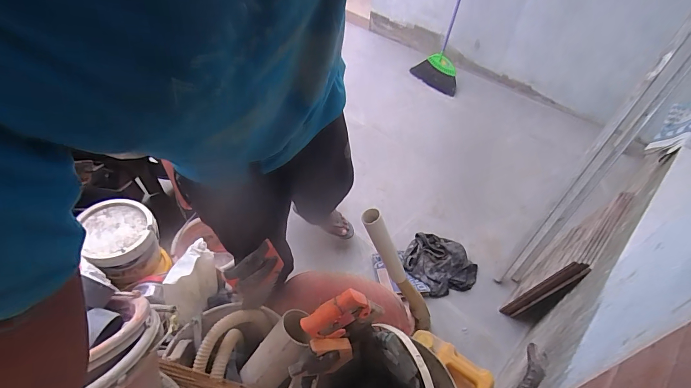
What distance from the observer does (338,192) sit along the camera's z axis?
100.9 cm

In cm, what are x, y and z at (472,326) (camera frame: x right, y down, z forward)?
(42.3, 43.9, 117.1)

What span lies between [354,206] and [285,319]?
916 mm

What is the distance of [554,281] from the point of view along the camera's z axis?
3.369 ft

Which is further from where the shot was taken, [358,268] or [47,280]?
[358,268]

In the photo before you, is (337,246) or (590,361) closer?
(590,361)

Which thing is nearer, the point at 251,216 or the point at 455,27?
the point at 251,216

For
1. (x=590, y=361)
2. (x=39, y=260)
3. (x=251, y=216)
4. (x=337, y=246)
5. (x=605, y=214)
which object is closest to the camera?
(x=39, y=260)

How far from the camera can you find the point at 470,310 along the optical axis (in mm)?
1215

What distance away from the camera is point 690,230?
465 millimetres

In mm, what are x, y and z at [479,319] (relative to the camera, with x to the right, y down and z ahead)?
(453, 424, 1188)

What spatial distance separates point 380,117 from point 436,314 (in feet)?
4.34

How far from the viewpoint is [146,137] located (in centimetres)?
27.4

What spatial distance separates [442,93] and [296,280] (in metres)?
1.65

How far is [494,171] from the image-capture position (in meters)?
1.71

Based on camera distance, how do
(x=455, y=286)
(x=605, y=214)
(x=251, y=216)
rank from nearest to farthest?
(x=251, y=216) < (x=605, y=214) < (x=455, y=286)

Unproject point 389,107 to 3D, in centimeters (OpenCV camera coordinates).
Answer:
(26.9, -52.8, 220.2)

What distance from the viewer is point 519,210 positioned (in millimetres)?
1457

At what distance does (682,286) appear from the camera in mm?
375

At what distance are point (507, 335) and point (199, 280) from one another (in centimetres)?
95.0

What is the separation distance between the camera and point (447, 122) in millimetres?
2058

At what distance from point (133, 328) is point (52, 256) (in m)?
0.36

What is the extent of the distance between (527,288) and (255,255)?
2.965 feet
